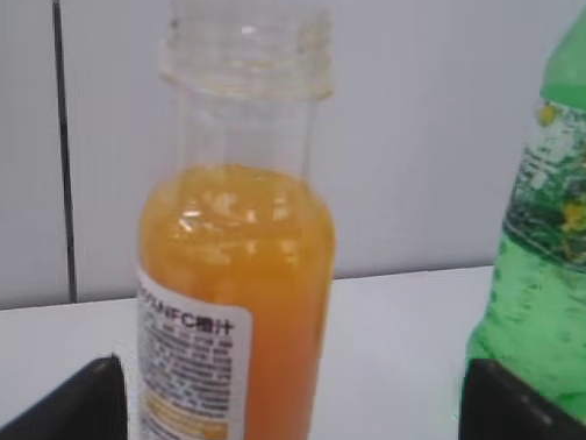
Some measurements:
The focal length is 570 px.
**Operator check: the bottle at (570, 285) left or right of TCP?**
Right

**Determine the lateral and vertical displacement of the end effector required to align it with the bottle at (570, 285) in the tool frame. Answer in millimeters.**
114 mm right; 23 mm down

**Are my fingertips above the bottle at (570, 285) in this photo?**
No

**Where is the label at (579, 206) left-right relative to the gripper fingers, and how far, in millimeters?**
112 mm right

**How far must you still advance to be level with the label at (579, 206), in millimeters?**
About 115 mm

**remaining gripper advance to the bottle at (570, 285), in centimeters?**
About 11.3 cm

